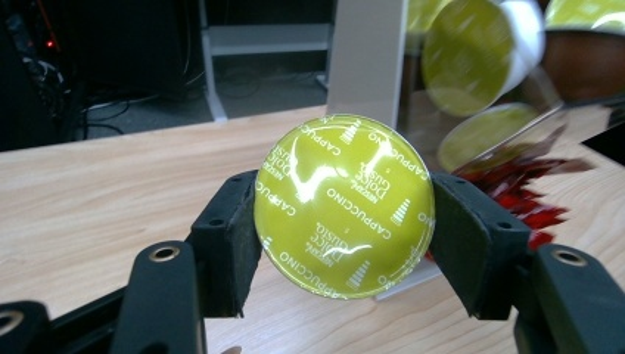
Q: How far away from the viewer does the surface at (x=522, y=260) sit? [centimetres] Answer in JSON.
A: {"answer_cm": 6.9}
Q: Given the surface at (x=14, y=133) and the surface at (x=529, y=136), return the one closer to the camera. Answer in JSON.
A: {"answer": "surface at (x=529, y=136)"}
Q: How far does the surface at (x=70, y=136) lie from the point of view of this shot? [centimetres] Answer in JSON.
A: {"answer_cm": 128.5}
